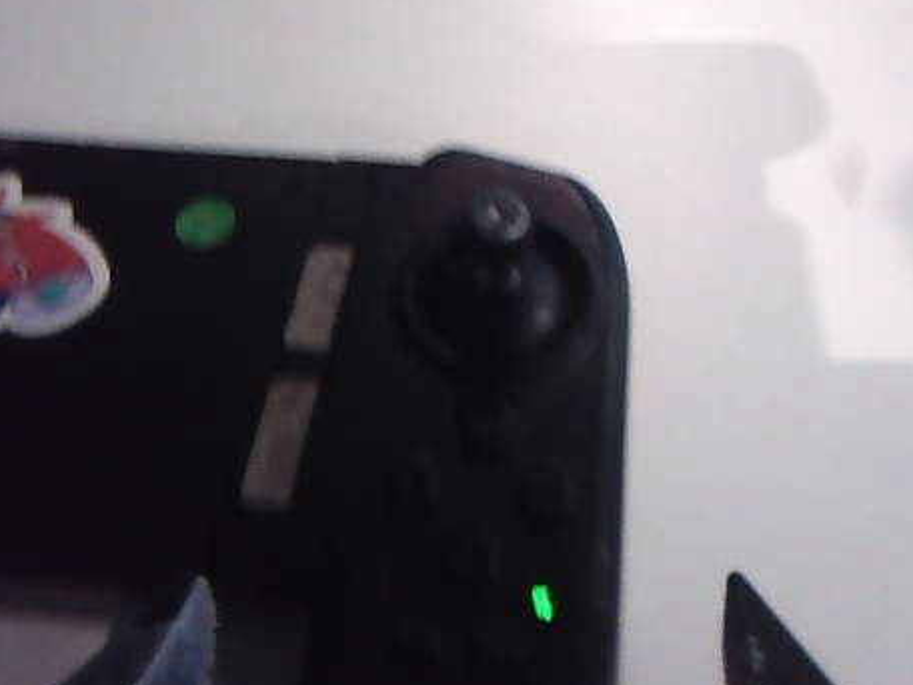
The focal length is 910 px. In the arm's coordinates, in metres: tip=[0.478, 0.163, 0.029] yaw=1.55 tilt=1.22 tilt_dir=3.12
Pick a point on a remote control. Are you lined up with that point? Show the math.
Remote control: pixel (325, 387)
Going straight down, the gripper lands at: (476, 634)
Error right in the picture ≈ -0.025 m
Error up in the picture ≈ 0.034 m
Picture right, in the arm's axes = (cos(yaw), sin(yaw)) = (cos(1.55), sin(1.55)) = (0.021, 1.000)
Picture up, in the arm's axes = (-sin(yaw), cos(yaw)) = (-1.000, 0.021)
Move = error right · picture right + error up · picture up = -0.025 · (0.021, 1.000) + 0.034 · (-1.000, 0.021) = (-0.035, -0.024) m
New position = tip + move = (0.478, 0.163) + (-0.035, -0.024) = (0.443, 0.139) m
Length of the move = √((-0.035)² + (-0.024)²) = 0.042 m
Lined up (within 0.02 m)? 0.042 ≥ 0.02, so no
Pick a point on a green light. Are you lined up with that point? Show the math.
Green light: pixel (205, 221)
Going straight down, the gripper lands at: (476, 634)
Error right in the picture ≈ -0.052 m
Error up in the picture ≈ 0.068 m
Picture right, in the arm's axes = (cos(yaw), sin(yaw)) = (cos(1.55), sin(1.55)) = (0.021, 1.000)
Picture up, in the arm's axes = (-sin(yaw), cos(yaw)) = (-1.000, 0.021)
Move = error right · picture right + error up · picture up = -0.052 · (0.021, 1.000) + 0.068 · (-1.000, 0.021) = (-0.069, -0.051) m
New position = tip + move = (0.478, 0.163) + (-0.069, -0.051) = (0.409, 0.112) m
Length of the move = √((-0.069)² + (-0.051)²) = 0.086 m
Lined up (within 0.02 m)? 0.086 ≥ 0.02, so no
